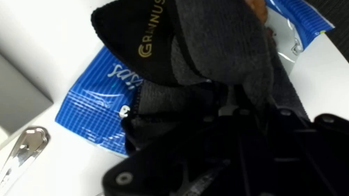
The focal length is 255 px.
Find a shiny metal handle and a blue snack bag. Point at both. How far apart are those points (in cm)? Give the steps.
Shiny metal handle: pixel (29, 141), depth ≈ 19.8 cm
Blue snack bag: pixel (106, 104), depth ≈ 18.4 cm
Gap across the image ≈ 7.1 cm
Depth gap = 19.8 - 18.4 = 1.4 cm
Distance = sqrt(gap across the image^2 + depth gap^2) = sqrt(7.1^2 + 1.4^2) = 7.2 cm
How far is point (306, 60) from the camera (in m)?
0.224
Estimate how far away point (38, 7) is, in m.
0.185
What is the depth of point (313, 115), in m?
0.236
